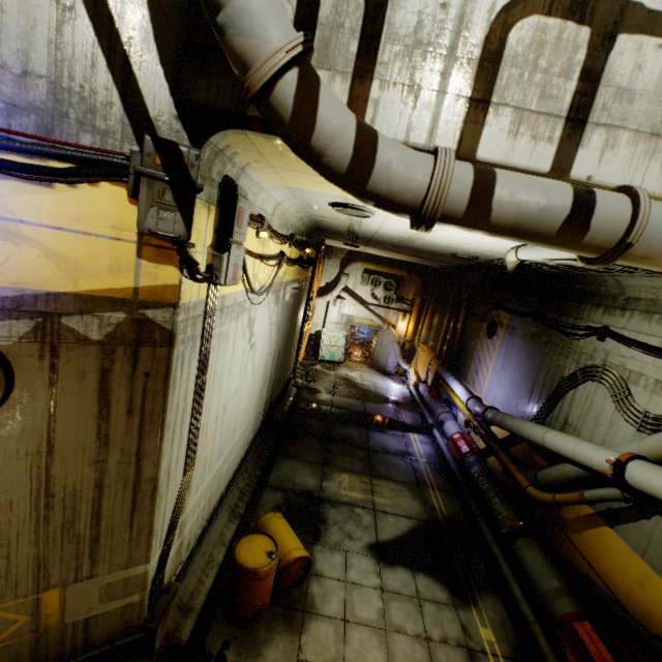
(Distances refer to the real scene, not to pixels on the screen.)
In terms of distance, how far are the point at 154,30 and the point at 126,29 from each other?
0.21 m

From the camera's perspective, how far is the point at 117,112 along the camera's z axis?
9.25ft

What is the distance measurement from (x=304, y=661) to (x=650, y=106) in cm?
814

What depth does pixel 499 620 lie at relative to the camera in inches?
258

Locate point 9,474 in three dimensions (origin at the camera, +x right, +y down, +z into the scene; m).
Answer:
(-3.04, 1.36, 3.13)

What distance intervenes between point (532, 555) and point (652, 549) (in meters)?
2.20

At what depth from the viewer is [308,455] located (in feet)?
35.1

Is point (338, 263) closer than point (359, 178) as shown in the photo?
No

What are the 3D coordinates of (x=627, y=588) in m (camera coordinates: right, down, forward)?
(5.68, 4.93, 6.34)

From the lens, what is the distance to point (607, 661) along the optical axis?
5359 millimetres

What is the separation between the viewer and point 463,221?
2.62m

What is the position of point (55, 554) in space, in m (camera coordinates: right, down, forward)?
(-2.95, 2.40, 3.54)

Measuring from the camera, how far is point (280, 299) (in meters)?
9.04

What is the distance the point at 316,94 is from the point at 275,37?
0.39m

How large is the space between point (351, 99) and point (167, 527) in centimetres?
547

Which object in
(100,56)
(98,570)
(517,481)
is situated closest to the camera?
(100,56)

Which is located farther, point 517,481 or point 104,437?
point 517,481

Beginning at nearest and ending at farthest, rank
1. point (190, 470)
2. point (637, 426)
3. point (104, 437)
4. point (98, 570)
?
1. point (104, 437)
2. point (98, 570)
3. point (190, 470)
4. point (637, 426)

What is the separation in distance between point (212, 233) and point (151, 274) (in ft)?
3.14

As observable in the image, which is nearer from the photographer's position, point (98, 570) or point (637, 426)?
point (98, 570)

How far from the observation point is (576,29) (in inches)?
108

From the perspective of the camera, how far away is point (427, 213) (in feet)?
8.30

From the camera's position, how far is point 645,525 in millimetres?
6246
